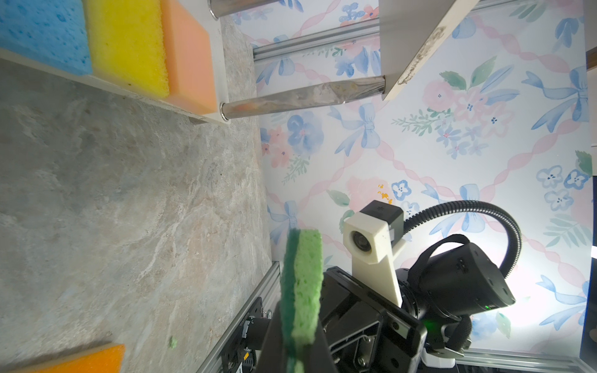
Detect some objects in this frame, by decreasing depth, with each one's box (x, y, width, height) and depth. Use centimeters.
1. orange sponge: [162, 0, 56, 115]; 24.5 cm
2. yellow sponge: [84, 0, 85, 98]; 18.3 cm

